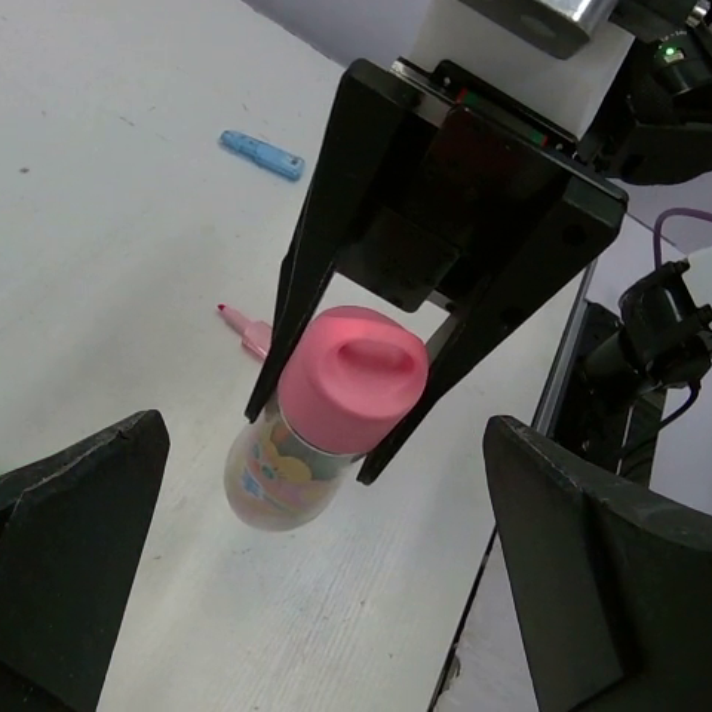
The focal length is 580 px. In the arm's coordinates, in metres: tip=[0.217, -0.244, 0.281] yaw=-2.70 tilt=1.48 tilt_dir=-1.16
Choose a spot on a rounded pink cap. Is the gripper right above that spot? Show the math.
Rounded pink cap: at (356, 371)
Going straight down, the gripper lands at: (193, 614)
Gap right in the image ~ 0.012 m
Gap up in the image ~ 0.024 m
Image right, in the arm's axes = (cos(yaw), sin(yaw)) = (cos(-2.70), sin(-2.70)) = (-0.904, -0.427)
Image up, in the arm's axes = (-sin(yaw), cos(yaw)) = (0.427, -0.904)
Move = gap right * image right + gap up * image up = 0.012 * (-0.904, -0.427) + 0.024 * (0.427, -0.904) = (-0.001, -0.027) m
Goal = tip + move = (0.217, -0.244) + (-0.001, -0.027) = (0.216, -0.271) m
Distance to move = sqrt((-0.001)**2 + (-0.027)**2) = 0.027 m
Lined up (within 0.02 m)? 0.027 >= 0.02, so no
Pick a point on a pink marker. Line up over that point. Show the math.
Pink marker: at (257, 333)
Going straight down, the gripper lands at: (193, 614)
Gap right in the image ~ 0.017 m
Gap up in the image ~ 0.209 m
Image right, in the arm's axes = (cos(yaw), sin(yaw)) = (cos(-2.70), sin(-2.70)) = (-0.904, -0.427)
Image up, in the arm's axes = (-sin(yaw), cos(yaw)) = (0.427, -0.904)
Move = gap right * image right + gap up * image up = 0.017 * (-0.904, -0.427) + 0.209 * (0.427, -0.904) = (0.074, -0.196) m
Goal = tip + move = (0.217, -0.244) + (0.074, -0.196) = (0.291, -0.440) m
Distance to move = sqrt(0.074**2 + (-0.196)**2) = 0.210 m
Lined up before moving (within 0.02 m)? 0.210 >= 0.02, so no
